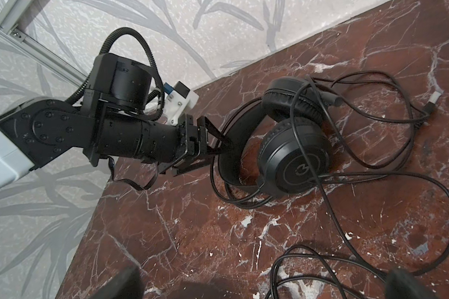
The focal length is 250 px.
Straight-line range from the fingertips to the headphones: 21.4 centimetres.
